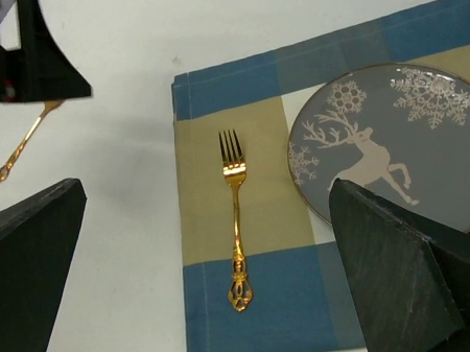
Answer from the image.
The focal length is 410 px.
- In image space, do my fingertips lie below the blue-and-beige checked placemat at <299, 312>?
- no
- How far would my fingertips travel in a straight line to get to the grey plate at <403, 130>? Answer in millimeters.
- ~359 millimeters
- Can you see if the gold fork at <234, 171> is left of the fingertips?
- no
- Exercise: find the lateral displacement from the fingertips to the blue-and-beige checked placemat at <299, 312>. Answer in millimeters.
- 90 millimeters to the right
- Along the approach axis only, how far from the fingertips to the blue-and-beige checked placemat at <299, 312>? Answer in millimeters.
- ~41 millimeters
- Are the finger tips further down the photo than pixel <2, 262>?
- no
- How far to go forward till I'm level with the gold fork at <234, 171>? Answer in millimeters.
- ~199 millimeters
